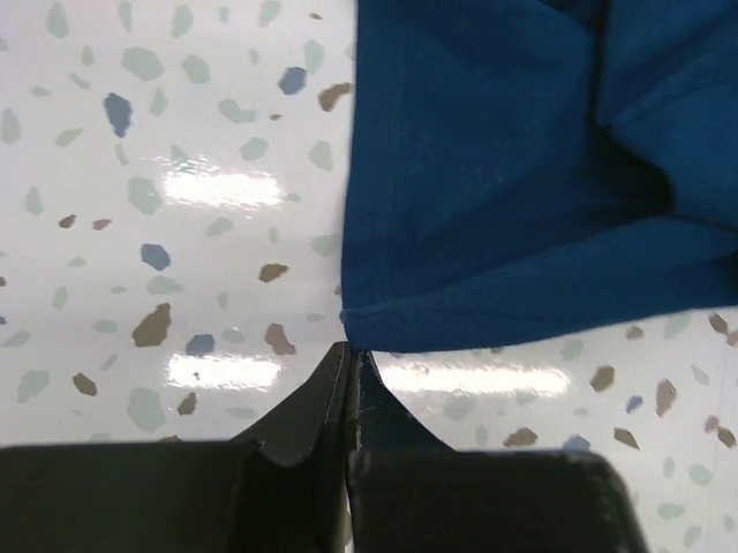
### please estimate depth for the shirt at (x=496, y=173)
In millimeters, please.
It's roughly 237 mm from the lens.

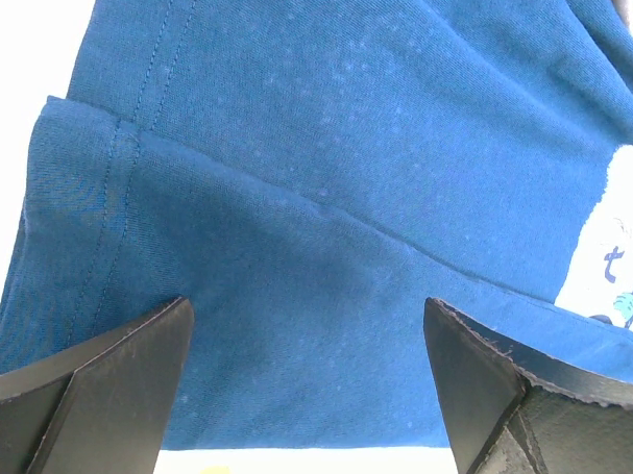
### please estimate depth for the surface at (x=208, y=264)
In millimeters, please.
It's roughly 142 mm from the lens.

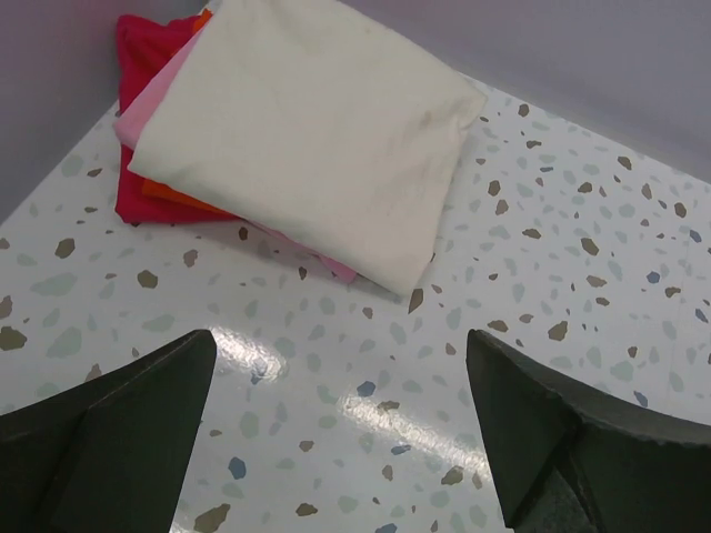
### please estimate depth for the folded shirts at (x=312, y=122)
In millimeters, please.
It's roughly 343 mm from the lens.

